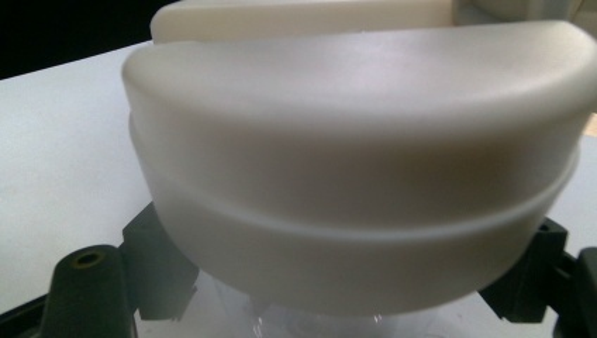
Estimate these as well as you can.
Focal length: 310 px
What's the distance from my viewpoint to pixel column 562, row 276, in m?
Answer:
0.066 meters
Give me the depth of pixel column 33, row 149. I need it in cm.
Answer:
22.3 centimeters
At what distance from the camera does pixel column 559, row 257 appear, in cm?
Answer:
6.9 centimeters
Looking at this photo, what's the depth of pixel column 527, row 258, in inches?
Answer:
2.8 inches
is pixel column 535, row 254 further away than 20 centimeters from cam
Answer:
no
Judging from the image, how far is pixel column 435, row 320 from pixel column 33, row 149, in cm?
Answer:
28.0 centimeters
